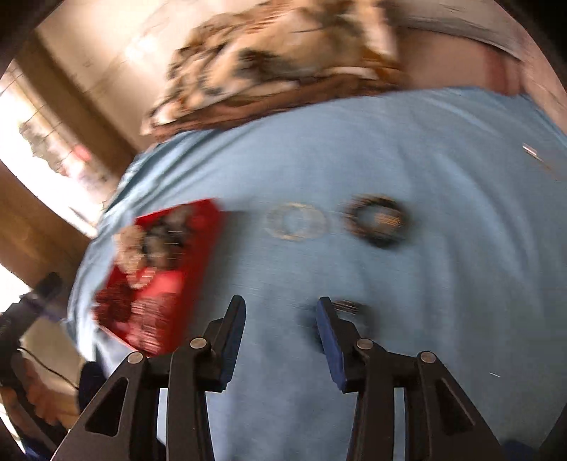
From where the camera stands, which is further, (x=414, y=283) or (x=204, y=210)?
(x=204, y=210)

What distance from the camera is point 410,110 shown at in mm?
279

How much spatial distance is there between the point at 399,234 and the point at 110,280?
470 mm

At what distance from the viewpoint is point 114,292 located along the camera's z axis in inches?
11.54

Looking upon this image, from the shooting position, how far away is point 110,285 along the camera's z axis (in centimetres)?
31.8

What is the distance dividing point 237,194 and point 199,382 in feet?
0.990

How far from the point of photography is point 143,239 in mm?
314

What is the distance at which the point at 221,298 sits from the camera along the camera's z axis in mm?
243

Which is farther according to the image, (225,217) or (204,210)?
(225,217)

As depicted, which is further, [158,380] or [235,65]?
[235,65]

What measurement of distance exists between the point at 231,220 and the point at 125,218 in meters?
0.380

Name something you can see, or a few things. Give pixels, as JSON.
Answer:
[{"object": "small ring", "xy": [349, 307]}]

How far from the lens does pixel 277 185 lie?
0.305 metres

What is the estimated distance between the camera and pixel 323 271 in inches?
8.33

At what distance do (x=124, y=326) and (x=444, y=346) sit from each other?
0.410m

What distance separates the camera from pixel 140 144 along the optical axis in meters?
1.009

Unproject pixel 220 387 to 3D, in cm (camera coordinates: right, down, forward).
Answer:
(-2.1, 5.0, 6.3)

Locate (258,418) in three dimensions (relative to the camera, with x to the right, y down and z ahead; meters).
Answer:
(-0.020, 0.159, 0.151)
